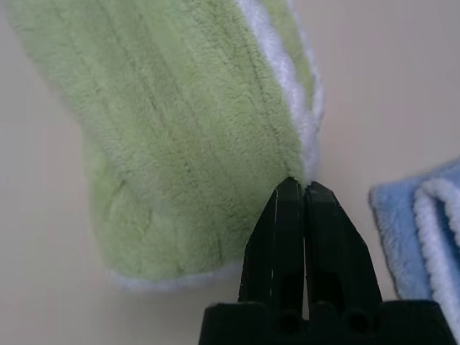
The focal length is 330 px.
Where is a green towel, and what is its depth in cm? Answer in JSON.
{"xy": [179, 61], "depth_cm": 14.7}
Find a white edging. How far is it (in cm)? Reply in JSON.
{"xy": [291, 85], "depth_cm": 15.3}
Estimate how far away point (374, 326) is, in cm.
6.5
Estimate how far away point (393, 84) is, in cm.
21.0
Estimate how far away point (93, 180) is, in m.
0.141
